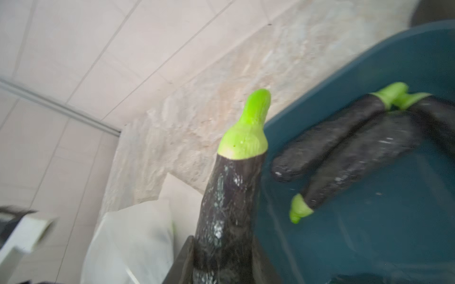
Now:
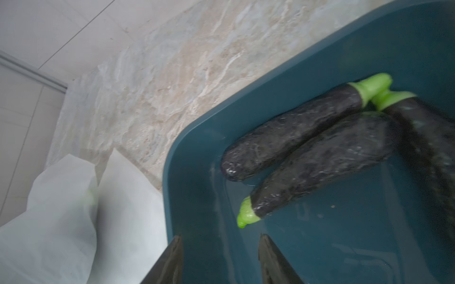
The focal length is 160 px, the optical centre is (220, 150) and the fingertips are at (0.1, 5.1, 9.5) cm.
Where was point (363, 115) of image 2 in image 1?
[388, 114]
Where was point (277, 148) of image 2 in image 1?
[318, 150]
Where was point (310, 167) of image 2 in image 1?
[351, 159]
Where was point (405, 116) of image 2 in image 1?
[426, 110]
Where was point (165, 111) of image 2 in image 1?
[209, 137]
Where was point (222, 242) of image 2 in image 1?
[279, 237]
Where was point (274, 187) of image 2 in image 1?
[321, 180]
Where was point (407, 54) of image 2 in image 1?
[412, 66]
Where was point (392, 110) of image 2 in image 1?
[414, 107]
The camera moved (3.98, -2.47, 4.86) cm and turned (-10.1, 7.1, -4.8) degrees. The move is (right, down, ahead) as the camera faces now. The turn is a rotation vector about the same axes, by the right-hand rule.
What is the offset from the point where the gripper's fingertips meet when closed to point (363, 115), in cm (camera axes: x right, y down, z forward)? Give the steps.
Same point in image 1: (388, 114)
Lens distortion: small
With the camera's turn undone = (388, 114) rotated by (10.1, -7.1, 4.8) degrees = (360, 102)
Parallax in y = 102 - 115 = -13 px
Pixels from centre = 102 - 150 = -48 px
Depth = (focal length * move down - pixels from centre * move ahead) / parallax = (160 * (-2.47) - (-48) * 4.86) / (-13) = (-395.2 - (-233.28)) / (-13) = -161.92 / (-13) = 12.5 cm
Right of the camera: about 11.2 cm
Down from the camera: about -2.5 cm
Offset = (right, down, depth) - fingertips = (11.2, -2.5, 12.5) - (0.1, 5.1, 9.5) = (11.1, -7.6, 3.0) cm
Between the fingers? no
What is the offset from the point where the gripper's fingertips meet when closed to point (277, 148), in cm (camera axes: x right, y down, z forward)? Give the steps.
Same point in image 1: (318, 150)
Lens distortion: small
With the camera's turn undone = (318, 150) rotated by (10.1, -7.1, 4.8) degrees = (294, 129)
Parallax in y = 129 - 148 = -19 px
Pixels from centre = 129 - 150 = -21 px
Depth = (focal length * move down - pixels from centre * move ahead) / parallax = (160 * (-2.47) - (-21) * 4.86) / (-19) = (-395.2 - (-102.06)) / (-19) = -293.14 / (-19) = 15.4 cm
Right of the camera = (x - centre x) * depth / focal length = (277 - 220) * 15.4 / 160 = 5.5 cm
Down from the camera = (y - centre y) * depth / focal length = (148 - 150) * 15.4 / 160 = -0.2 cm
Offset = (right, down, depth) - fingertips = (5.5, -0.2, 15.4) - (0.1, 5.1, 9.5) = (5.4, -5.3, 5.9) cm
Between the fingers? no
